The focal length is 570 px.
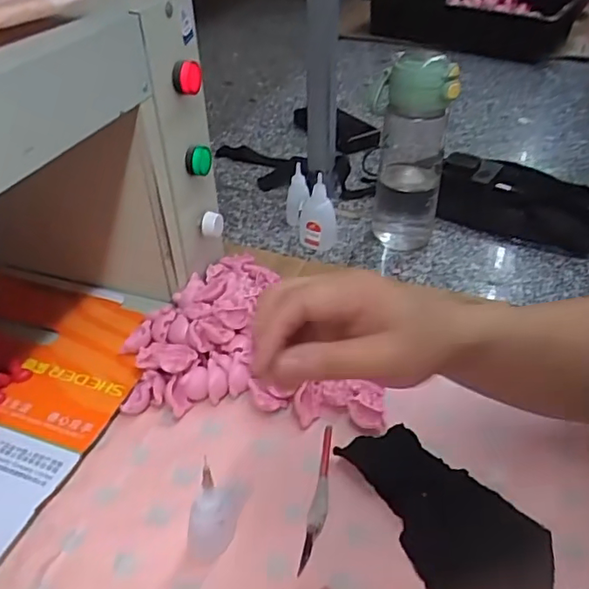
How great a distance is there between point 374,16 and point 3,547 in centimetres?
111.3

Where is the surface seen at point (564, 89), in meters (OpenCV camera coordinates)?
(0.488, -0.371, 1.026)

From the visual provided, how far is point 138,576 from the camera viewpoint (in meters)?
0.374

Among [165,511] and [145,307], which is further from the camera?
[145,307]

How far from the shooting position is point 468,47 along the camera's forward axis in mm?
1150

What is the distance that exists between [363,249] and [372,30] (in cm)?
72.4

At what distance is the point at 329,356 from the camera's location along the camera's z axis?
0.288m

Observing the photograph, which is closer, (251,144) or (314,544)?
(314,544)

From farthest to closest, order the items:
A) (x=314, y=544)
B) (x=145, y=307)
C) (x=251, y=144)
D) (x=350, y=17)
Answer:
(x=350, y=17), (x=251, y=144), (x=145, y=307), (x=314, y=544)

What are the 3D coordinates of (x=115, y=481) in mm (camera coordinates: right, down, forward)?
(-135, 141, 428)

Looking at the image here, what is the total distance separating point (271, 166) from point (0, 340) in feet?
1.439

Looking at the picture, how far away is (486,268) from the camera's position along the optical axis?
630 millimetres

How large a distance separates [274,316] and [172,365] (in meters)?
0.212

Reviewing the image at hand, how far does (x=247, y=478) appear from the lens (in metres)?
0.433

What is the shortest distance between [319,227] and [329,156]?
0.209 meters

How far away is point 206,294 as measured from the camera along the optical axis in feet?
1.773

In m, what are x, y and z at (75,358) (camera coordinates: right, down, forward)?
(-0.197, 0.058, 0.511)

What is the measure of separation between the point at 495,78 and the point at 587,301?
807 mm

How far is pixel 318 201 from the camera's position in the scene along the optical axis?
0.645m

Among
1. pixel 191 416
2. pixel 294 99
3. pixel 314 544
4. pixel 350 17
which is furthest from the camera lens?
pixel 350 17

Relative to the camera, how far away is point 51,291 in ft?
1.930

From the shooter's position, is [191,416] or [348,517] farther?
[191,416]

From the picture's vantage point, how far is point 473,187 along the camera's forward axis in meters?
0.729
